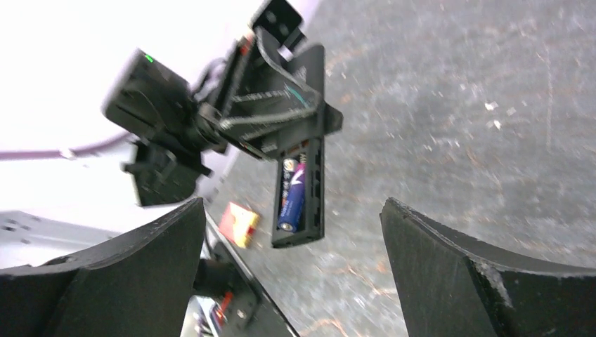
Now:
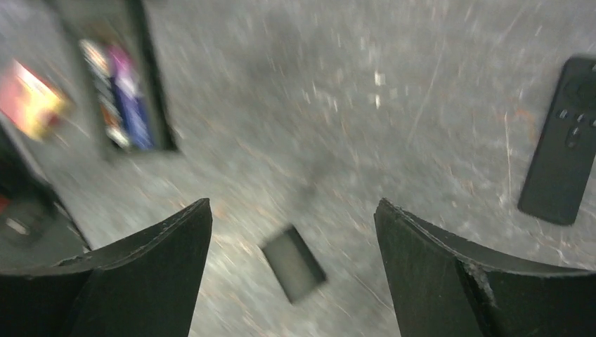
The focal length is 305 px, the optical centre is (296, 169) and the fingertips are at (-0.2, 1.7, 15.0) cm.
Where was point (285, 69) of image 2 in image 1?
[403, 135]
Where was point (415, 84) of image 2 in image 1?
[531, 94]
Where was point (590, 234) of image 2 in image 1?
out of view
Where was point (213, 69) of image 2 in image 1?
[348, 158]
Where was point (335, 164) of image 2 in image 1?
[476, 193]
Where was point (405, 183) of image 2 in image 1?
[566, 185]
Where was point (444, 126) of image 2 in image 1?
[585, 114]
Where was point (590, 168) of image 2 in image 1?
out of view
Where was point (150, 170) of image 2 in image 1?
[319, 248]
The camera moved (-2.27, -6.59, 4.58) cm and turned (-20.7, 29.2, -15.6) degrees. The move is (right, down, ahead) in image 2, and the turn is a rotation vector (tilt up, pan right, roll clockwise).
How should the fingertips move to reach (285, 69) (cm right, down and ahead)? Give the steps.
In image 1: (403, 135)
Lens distortion: small
Corrected for the turn = (403, 135) rotated by (20.7, -29.2, 15.6) degrees = (267, 29)
Parallax in y = 29 - 69 = -40 px
Pixels from centre = 29 - 169 = -140 px
Depth = (focal length * move down - pixels from centre * move ahead) / parallax = (305 * (-6.59) - (-140) * 4.58) / (-40) = (-2009.95 - (-641.2)) / (-40) = -1368.75 / (-40) = 34.2 cm
Right of the camera = (x - centre x) * depth / focal length = (285 - 296) * 34.2 / 305 = -1.2 cm
Down from the camera = (y - centre y) * depth / focal length = (69 - 169) * 34.2 / 305 = -11.2 cm
From the fingertips = (right, down, depth) - fingertips = (-1.2, -11.2, 34.2) - (-0.2, 1.7, 15.0) = (-1.0, -12.9, 19.2) cm
Would closing now pinch that exact spot? no
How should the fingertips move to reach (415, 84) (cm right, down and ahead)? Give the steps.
In image 1: (531, 94)
Lens distortion: small
Corrected for the turn = (531, 94) rotated by (20.7, -29.2, 15.6) degrees = (378, 37)
Parallax in y = 37 - 84 = -47 px
Pixels from centre = 37 - 169 = -132 px
Depth = (focal length * move down - pixels from centre * move ahead) / parallax = (305 * (-6.59) - (-132) * 4.58) / (-47) = (-2009.95 - (-604.56)) / (-47) = -1405.39 / (-47) = 29.9 cm
Right of the camera = (x - centre x) * depth / focal length = (415 - 296) * 29.9 / 305 = 11.7 cm
Down from the camera = (y - centre y) * depth / focal length = (84 - 169) * 29.9 / 305 = -8.3 cm
From the fingertips = (right, down, depth) - fingertips = (11.7, -8.3, 29.9) - (-0.2, 1.7, 15.0) = (11.9, -10.0, 14.9) cm
Would closing now pinch that exact spot? no
